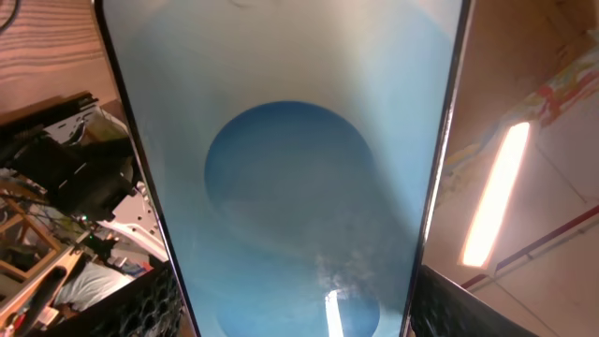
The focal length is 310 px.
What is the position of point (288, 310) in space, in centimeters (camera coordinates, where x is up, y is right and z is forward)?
(-4.0, -0.3, 8.7)

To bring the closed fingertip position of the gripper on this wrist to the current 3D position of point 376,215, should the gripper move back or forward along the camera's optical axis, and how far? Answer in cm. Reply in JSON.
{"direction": "back", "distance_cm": 2.0}

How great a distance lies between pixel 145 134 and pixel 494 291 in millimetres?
3354

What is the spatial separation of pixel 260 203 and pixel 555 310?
341.0cm

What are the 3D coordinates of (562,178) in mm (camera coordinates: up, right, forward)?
(-63, 1870, 2138)

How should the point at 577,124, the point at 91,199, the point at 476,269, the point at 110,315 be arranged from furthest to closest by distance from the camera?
the point at 476,269 > the point at 577,124 > the point at 91,199 > the point at 110,315

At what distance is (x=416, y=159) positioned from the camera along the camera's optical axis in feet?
0.226

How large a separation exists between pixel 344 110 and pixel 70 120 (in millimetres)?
571

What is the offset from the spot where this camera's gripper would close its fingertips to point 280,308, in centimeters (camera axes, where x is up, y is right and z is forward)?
(-0.6, -0.5, -0.9)

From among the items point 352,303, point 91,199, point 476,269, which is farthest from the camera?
point 476,269

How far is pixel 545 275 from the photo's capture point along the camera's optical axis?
246.1 centimetres

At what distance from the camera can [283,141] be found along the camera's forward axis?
6.7 cm

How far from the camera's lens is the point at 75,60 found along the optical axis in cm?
42.5

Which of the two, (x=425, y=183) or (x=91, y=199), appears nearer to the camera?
(x=425, y=183)

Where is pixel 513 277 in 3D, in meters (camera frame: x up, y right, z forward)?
(-0.931, 1.832, 2.585)

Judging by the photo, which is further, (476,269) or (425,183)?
(476,269)

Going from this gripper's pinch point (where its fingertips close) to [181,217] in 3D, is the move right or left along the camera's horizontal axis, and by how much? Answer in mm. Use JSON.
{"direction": "left", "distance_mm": 28}

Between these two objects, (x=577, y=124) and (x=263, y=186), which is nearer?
(x=263, y=186)

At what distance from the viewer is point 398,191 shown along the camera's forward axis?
72mm

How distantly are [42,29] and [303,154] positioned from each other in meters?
0.421

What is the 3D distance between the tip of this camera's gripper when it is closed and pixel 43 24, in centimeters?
41.6

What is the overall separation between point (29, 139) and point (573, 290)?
11.024ft

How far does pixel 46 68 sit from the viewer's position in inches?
15.13

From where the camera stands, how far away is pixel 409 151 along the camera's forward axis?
0.068m

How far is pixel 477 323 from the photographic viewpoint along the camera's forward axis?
6.2 cm

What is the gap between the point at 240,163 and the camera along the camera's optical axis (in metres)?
0.069

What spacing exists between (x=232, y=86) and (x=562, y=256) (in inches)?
124.89
